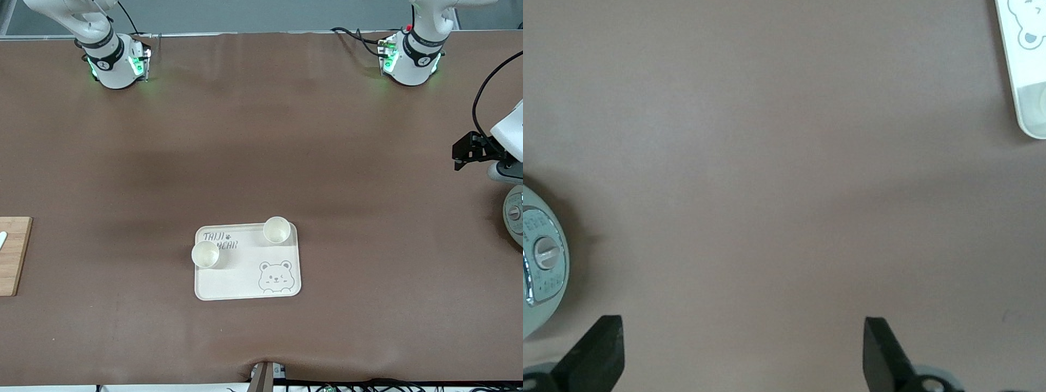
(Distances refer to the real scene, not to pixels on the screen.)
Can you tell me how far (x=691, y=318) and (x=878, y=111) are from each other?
0.39 m

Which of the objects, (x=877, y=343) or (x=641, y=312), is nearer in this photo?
(x=877, y=343)

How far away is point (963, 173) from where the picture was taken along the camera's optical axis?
559 mm

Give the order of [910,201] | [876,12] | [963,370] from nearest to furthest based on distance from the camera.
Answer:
[876,12] < [910,201] < [963,370]

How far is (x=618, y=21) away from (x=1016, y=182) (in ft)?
1.88

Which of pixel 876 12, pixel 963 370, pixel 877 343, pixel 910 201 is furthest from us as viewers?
pixel 963 370

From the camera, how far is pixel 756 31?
0.53 meters

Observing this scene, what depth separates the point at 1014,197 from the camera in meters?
0.56

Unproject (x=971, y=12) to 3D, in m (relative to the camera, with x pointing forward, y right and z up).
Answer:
(0.524, 0.240, 0.237)

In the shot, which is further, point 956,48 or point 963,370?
point 963,370

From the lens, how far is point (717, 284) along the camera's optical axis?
0.58 m

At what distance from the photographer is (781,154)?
554 mm

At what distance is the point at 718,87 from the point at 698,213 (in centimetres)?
17.4

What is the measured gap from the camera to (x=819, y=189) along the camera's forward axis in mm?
562

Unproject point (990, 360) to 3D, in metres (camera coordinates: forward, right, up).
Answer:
(0.605, 0.297, -0.238)

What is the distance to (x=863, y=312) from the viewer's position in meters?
0.59

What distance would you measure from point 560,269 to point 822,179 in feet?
1.20

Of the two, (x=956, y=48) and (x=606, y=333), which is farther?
(x=956, y=48)

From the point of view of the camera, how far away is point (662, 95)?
539 mm

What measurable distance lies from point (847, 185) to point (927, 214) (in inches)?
4.63

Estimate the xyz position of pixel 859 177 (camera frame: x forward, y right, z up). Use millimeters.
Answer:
(560, 102, 25)

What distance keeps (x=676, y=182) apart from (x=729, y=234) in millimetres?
103

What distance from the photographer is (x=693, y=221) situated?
0.57m
